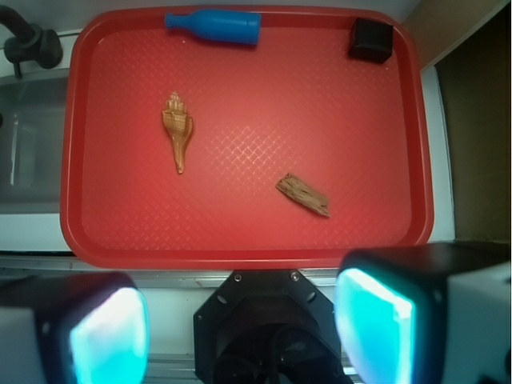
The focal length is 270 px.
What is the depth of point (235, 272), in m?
0.285
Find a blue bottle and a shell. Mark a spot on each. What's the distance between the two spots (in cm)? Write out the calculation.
Blue bottle: pixel (215, 26), depth ≈ 29.7 cm
Shell: pixel (178, 127), depth ≈ 29.8 cm
Difference across the image ≈ 12.6 cm
Depth difference = 29.8 − 29.7 = 0.1 cm
Total distance = √(difference across the image² + depth difference²) = √(12.6² + 0.1²) = 12.6 cm
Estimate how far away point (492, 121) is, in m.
0.262
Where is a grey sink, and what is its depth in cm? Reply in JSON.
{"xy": [25, 144], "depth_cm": 31.7}
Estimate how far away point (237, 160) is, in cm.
31.1
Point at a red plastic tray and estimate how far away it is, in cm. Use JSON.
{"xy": [239, 253], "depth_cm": 29.7}
